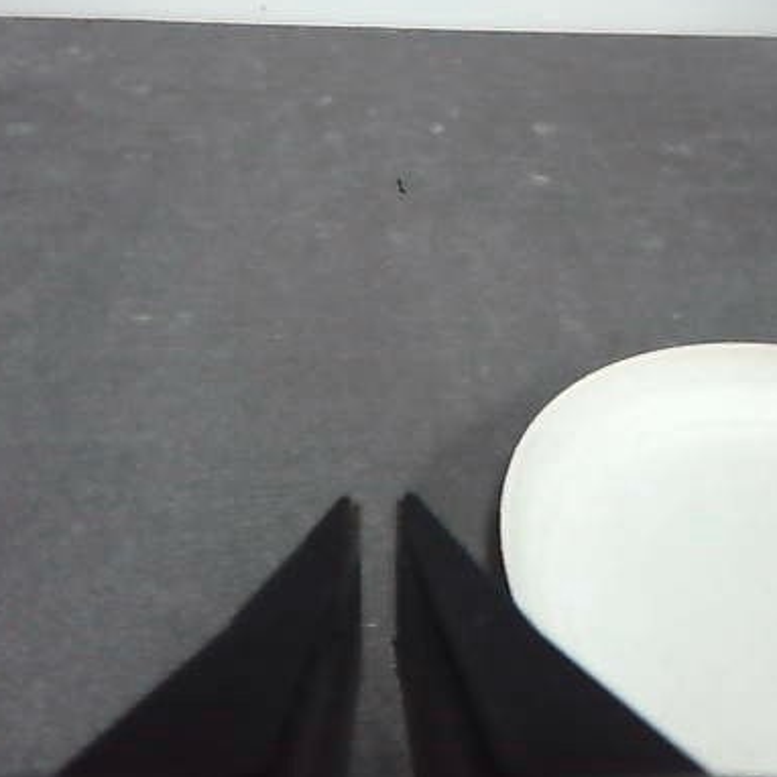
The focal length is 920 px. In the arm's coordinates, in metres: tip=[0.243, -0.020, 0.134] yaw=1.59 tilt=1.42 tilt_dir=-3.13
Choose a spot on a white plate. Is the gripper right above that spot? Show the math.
White plate: at (759, 533)
Spot straight below the gripper: below the picture
Offset right in the picture ≈ 0.121 m
Offset up in the picture ≈ 0.124 m
Picture right, in the arm's axes = (cos(yaw), sin(yaw)) = (cos(1.59), sin(1.59)) = (-0.019, 1.000)
Picture up, in the arm's axes = (-sin(yaw), cos(yaw)) = (-1.000, -0.019)
Move = offset right * picture right + offset up * picture up = 0.121 * (-0.019, 1.000) + 0.124 * (-1.000, -0.019) = (-0.126, 0.119) m
Target = tip + move = (0.243, -0.020) + (-0.126, 0.119) = (0.117, 0.099) m
Length of the move = sqrt((-0.126)^2 + 0.119^2) = 0.173 m
Lined up (within 0.02 m)? 0.173 >= 0.02, so no
